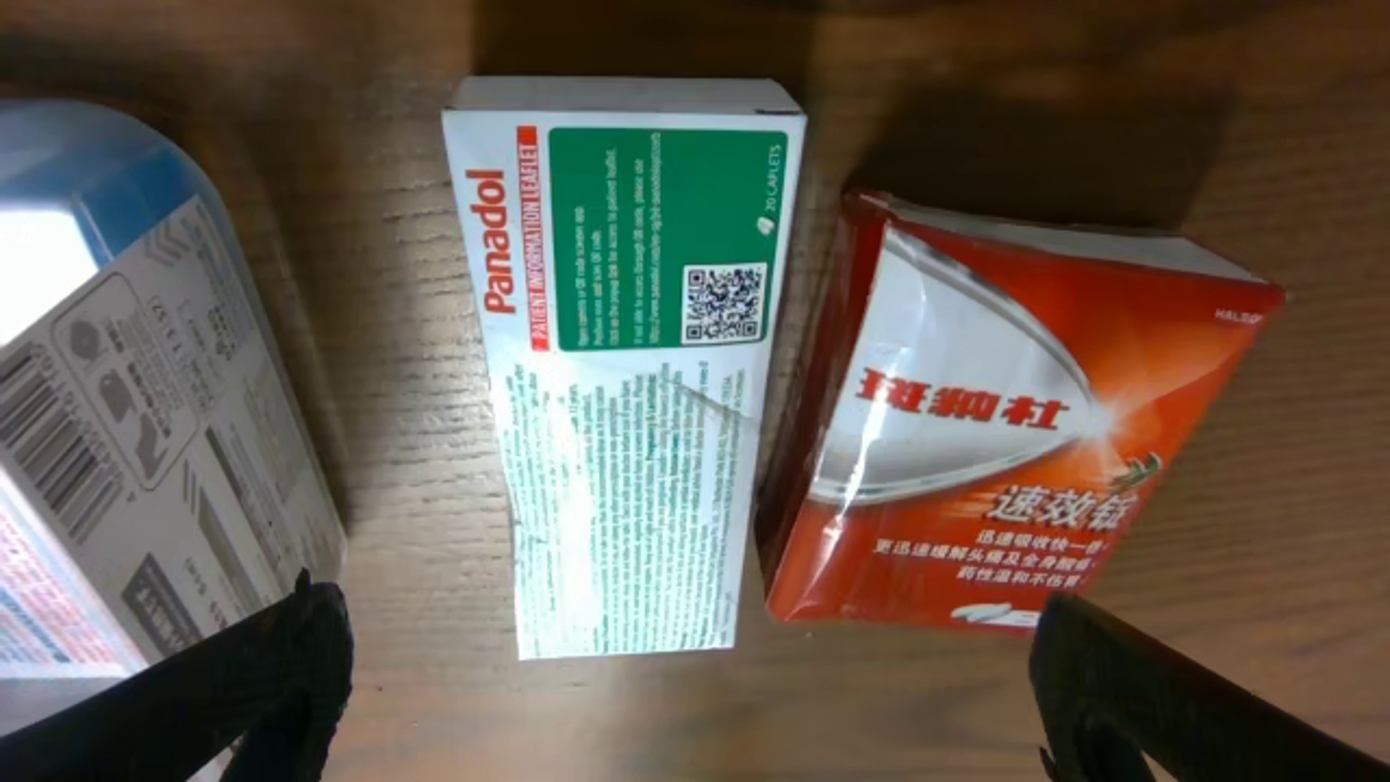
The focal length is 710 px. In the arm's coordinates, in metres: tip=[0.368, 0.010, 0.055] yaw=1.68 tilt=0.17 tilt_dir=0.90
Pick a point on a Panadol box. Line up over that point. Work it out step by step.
Panadol box: pixel (626, 372)
Where the gripper would land: (662, 469)
Gap right in the picture ≈ -0.006 m
Gap up in the picture ≈ 0.021 m
Picture right, in the arm's axes = (cos(yaw), sin(yaw)) = (cos(1.68), sin(1.68)) = (-0.109, 0.994)
Picture up, in the arm's axes = (-sin(yaw), cos(yaw)) = (-0.994, -0.109)
Move = gap right × picture right + gap up × picture up = -0.006 × (-0.109, 0.994) + 0.021 × (-0.994, -0.109) = (-0.020, -0.008) m
New position = tip + move = (0.368, 0.010) + (-0.020, -0.008) = (0.348, 0.002) m
Distance to move = √((-0.020)² + (-0.008)²) = 0.022 m
Lined up already (within 0.02 m)? 0.022 ≥ 0.02, so no
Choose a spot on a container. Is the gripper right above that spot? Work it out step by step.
Container: pixel (98, 259)
Where the gripper would land: (662, 469)
Gap right in the picture ≈ -0.077 m
Gap up in the picture ≈ 0.045 m
Picture right, in the arm's axes = (cos(yaw), sin(yaw)) = (cos(1.68), sin(1.68)) = (-0.109, 0.994)
Picture up, in the arm's axes = (-sin(yaw), cos(yaw)) = (-0.994, -0.109)
Move = gap right × picture right + gap up × picture up = -0.077 × (-0.109, 0.994) + 0.045 × (-0.994, -0.109) = (-0.036, -0.081) m
New position = tip + move = (0.368, 0.010) + (-0.036, -0.081) = (0.332, -0.071) m
Distance to move = √((-0.036)² + (-0.081)²) = 0.089 m
Lined up (within 0.02 m)? 0.089 ≥ 0.02, so no
